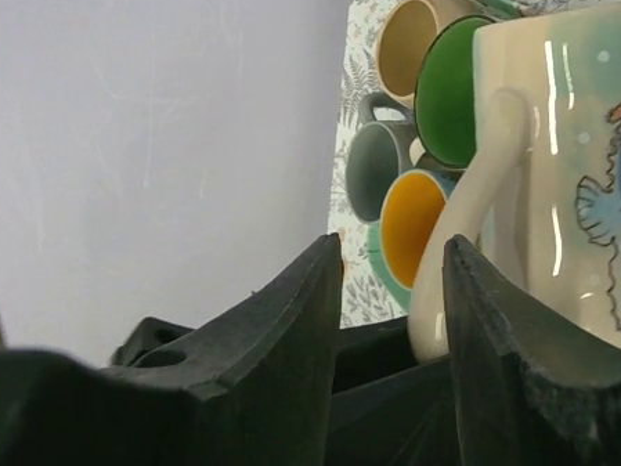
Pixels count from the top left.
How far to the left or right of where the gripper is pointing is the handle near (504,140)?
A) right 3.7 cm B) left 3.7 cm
A)
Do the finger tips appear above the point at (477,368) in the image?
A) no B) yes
B)
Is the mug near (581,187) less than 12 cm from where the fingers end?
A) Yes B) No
A)
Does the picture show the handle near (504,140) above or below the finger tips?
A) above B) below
A)
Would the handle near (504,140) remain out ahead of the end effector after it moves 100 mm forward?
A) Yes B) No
B)
